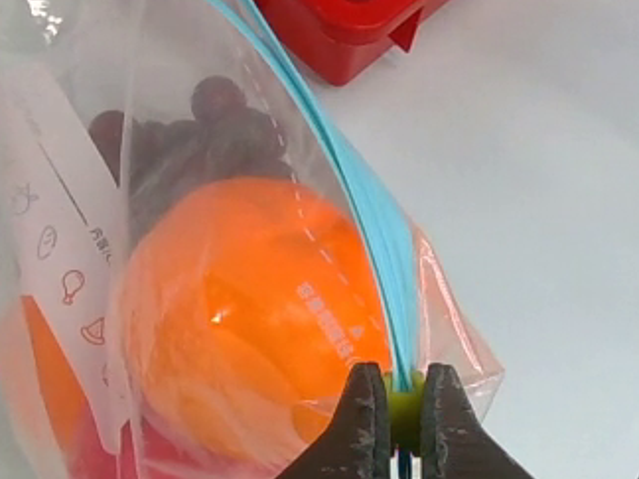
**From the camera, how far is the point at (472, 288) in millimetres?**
The camera sees the point at (472, 288) at a depth of 382 millimeters.

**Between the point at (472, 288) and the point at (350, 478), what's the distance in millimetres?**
The estimated distance from the point at (350, 478) to the point at (472, 288) is 301 millimeters.

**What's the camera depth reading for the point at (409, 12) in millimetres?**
In camera coordinates, the point at (409, 12) has a depth of 354 millimeters.

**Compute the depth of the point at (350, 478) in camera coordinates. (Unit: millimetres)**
The estimated depth of the point at (350, 478) from the camera is 90 millimeters.

